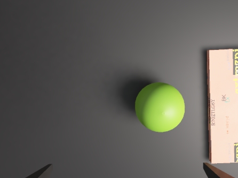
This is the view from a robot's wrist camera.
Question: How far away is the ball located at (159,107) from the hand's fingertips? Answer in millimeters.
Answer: Roughly 105 millimetres

